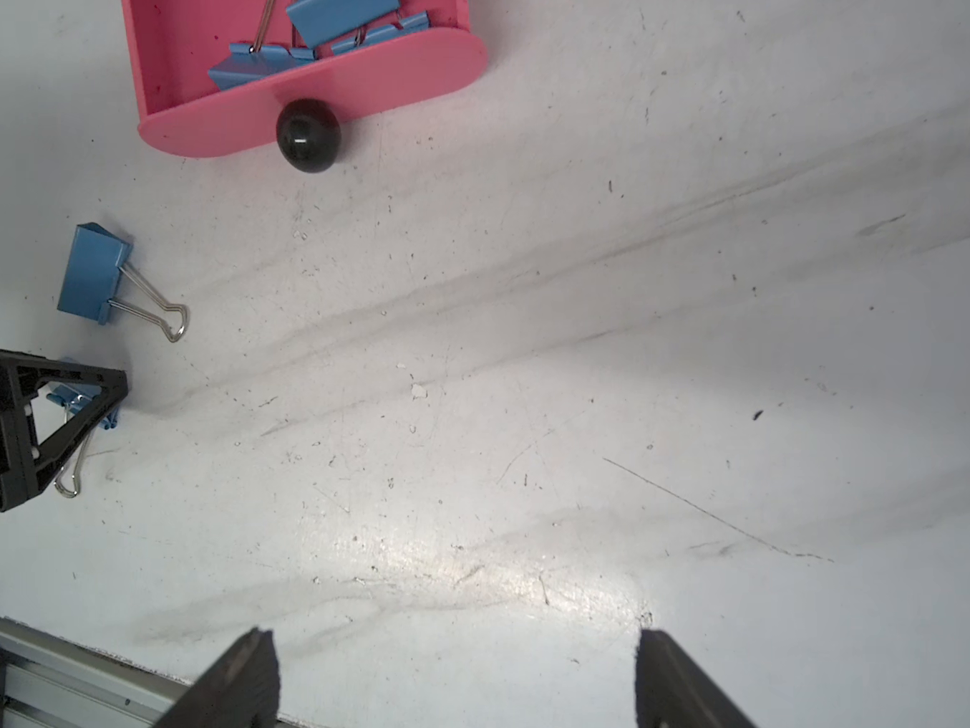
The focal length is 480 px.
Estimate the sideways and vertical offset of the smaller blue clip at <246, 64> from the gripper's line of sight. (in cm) Left: 11.0 cm and up: 11.4 cm.
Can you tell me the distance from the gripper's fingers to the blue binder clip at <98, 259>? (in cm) 30.3 cm.
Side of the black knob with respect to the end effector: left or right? Left.
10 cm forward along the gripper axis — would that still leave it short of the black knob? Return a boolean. True
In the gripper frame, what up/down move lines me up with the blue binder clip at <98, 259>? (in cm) Up: 2.3 cm.
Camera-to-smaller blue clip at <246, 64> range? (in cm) 24.6 cm.
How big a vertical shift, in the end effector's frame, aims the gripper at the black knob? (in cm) Up: 8.7 cm.
